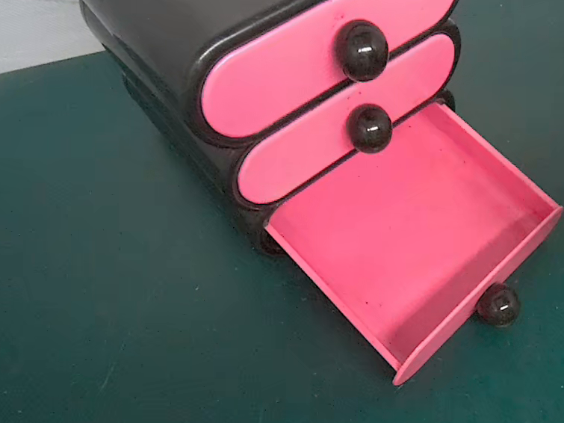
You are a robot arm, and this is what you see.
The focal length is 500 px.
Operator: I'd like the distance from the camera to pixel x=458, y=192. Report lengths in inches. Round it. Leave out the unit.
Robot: 15
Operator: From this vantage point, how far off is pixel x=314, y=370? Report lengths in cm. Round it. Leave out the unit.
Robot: 35
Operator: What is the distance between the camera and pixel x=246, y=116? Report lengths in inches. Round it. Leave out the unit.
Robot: 12
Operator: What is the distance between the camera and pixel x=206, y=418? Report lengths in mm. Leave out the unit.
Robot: 355
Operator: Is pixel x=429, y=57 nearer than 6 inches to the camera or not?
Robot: No
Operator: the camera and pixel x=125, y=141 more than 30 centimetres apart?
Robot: Yes
